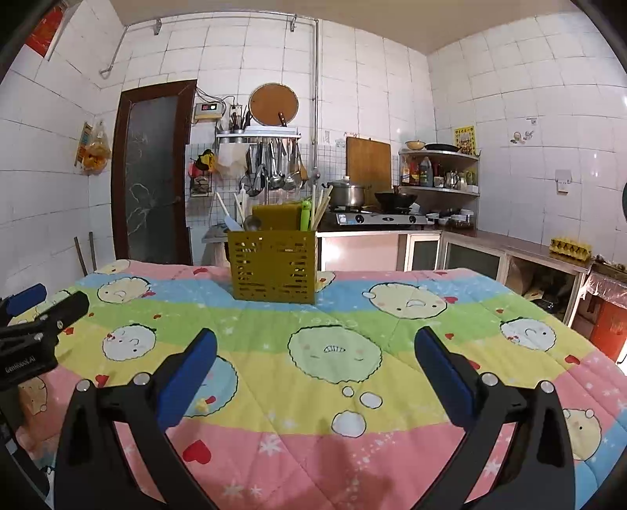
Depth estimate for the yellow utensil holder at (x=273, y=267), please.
1.3 feet.
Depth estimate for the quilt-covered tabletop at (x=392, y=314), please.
1.2 feet.
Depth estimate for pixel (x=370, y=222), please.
4.7 feet.
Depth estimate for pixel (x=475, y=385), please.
0.2 feet.
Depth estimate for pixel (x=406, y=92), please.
6.1 feet.
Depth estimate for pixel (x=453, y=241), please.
4.8 feet.
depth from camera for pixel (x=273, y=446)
0.5 feet.
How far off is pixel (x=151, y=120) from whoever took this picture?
4.2 feet.
